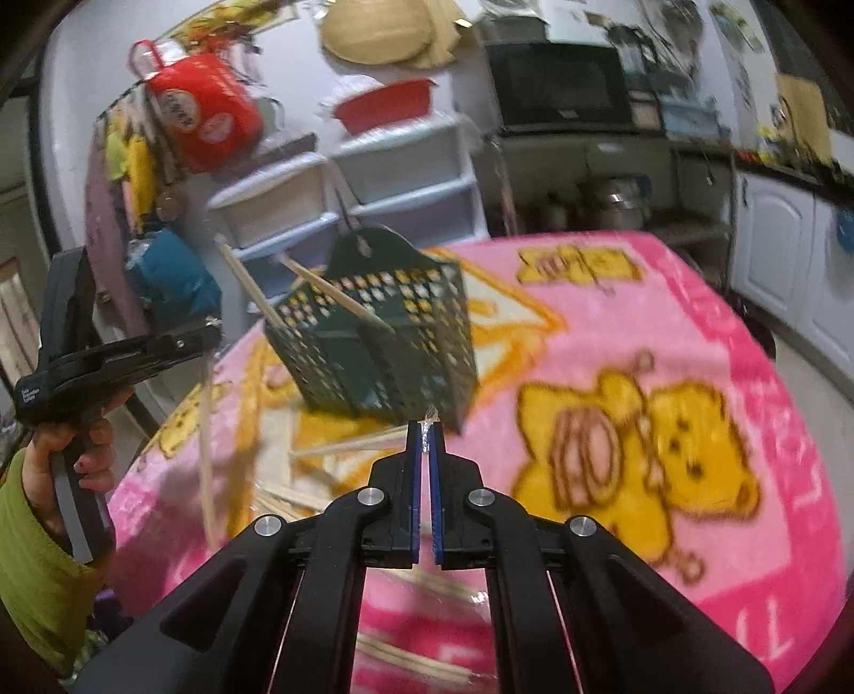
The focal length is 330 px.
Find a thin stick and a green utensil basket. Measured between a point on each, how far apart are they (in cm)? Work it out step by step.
Thin stick: at (232, 261), depth: about 24.8 cm
Green utensil basket: at (348, 367), depth: about 27.1 cm
Offset across the image: about 14.1 cm
Depth offset = 27.1 - 24.8 = 2.3 cm
Total distance = sqrt(offset across the image^2 + depth offset^2) = sqrt(14.1^2 + 2.3^2) = 14.3 cm
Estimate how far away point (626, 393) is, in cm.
24.7
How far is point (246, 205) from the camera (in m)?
0.693
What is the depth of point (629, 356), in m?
0.277
